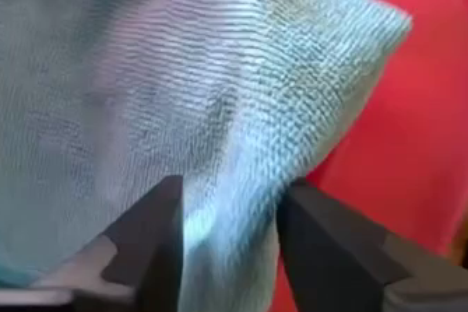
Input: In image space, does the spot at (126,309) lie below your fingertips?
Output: yes
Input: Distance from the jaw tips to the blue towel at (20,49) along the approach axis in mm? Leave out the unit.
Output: 57
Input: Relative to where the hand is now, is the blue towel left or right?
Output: left
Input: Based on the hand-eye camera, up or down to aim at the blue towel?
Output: up
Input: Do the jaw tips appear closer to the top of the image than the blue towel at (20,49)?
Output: no
